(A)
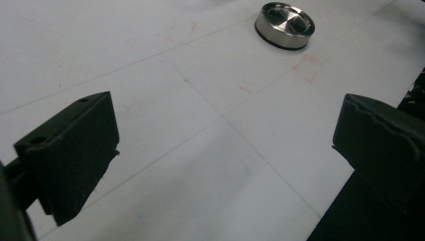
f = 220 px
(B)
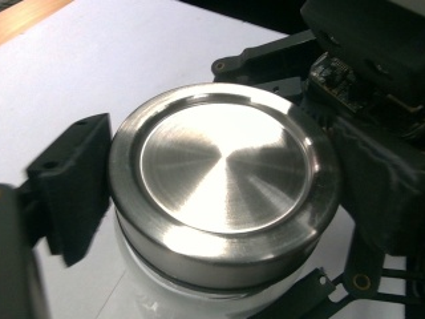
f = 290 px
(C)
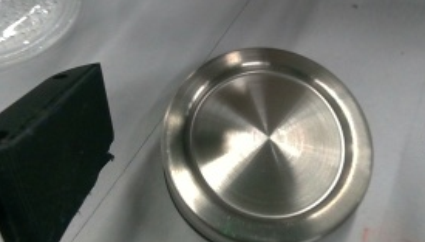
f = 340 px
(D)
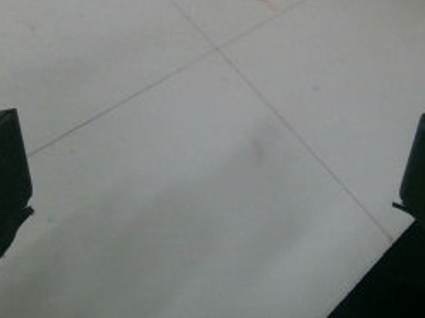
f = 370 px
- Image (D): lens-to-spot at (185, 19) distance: 17.1 cm.
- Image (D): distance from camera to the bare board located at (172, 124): 14.7 cm.
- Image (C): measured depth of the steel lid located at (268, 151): 11.0 cm.
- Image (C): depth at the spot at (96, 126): 8.3 cm.
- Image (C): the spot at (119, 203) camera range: 12.0 cm.
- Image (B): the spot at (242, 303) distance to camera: 8.4 cm.
